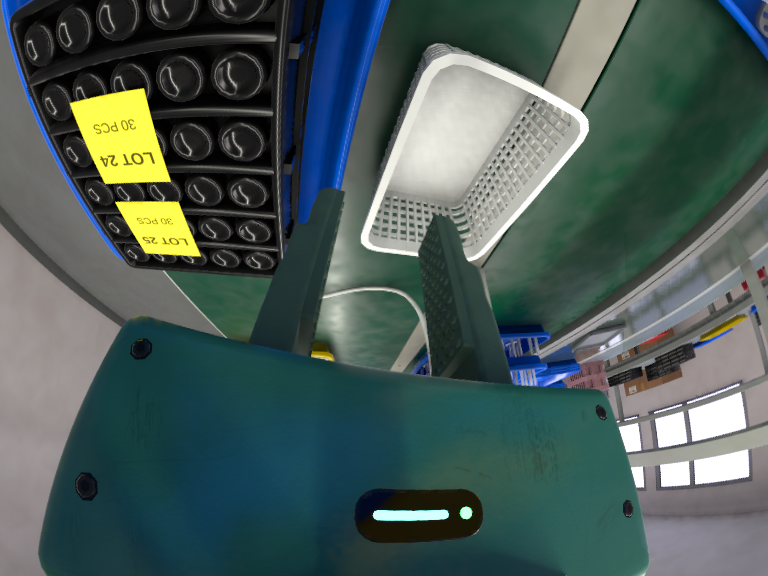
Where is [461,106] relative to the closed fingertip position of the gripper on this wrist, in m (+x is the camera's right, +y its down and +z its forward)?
(0.054, -0.090, 0.043)

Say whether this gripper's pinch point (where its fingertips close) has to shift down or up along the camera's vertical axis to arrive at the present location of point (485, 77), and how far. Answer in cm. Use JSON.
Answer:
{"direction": "up", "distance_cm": 10.3}

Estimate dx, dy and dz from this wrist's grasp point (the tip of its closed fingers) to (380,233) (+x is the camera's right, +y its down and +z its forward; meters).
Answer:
(-0.003, -0.007, 0.099)

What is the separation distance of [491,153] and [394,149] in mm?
109

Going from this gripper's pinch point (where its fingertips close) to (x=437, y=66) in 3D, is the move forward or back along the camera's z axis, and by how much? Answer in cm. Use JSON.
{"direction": "back", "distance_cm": 3.0}

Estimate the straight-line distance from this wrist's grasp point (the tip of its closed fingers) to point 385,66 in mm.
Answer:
105

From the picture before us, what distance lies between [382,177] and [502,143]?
0.11 m

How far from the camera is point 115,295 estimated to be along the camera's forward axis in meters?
1.94

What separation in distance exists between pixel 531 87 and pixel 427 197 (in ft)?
0.51

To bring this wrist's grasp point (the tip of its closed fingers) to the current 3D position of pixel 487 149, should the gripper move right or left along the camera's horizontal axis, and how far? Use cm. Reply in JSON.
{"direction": "right", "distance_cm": 8.2}

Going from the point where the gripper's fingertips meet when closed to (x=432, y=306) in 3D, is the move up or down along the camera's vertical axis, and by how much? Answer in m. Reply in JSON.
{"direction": "down", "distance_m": 0.043}

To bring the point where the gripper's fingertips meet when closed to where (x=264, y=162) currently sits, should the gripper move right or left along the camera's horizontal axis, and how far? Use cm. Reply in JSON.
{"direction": "left", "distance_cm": 7.2}

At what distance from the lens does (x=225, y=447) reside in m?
0.03

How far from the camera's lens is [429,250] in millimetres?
125

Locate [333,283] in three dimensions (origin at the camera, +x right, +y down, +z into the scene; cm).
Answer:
(-6.7, -0.6, 40.7)

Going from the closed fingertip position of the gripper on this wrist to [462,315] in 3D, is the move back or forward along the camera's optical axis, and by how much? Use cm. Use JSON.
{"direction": "back", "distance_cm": 5.5}

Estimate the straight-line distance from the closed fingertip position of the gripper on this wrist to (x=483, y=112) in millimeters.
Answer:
124

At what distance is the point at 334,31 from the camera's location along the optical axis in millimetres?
134

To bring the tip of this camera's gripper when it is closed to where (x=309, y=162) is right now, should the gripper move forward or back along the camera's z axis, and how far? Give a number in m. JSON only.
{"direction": "forward", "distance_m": 0.084}

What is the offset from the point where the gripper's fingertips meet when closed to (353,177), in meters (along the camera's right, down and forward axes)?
(-0.026, -0.056, 0.105)
